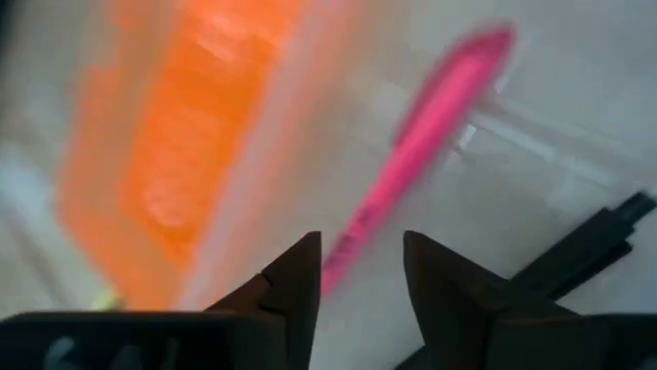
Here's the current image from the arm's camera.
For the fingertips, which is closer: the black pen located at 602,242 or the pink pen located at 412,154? The pink pen
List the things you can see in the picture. Pink pen, black pen-like object, orange item, dark gripper jaws
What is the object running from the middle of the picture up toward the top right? A pink pen
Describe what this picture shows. A blurry close-up shows dark gripper jaws in front of a pink pen on a pale surface, with a blurry orange item on the left and a black pen-like object at the lower right.
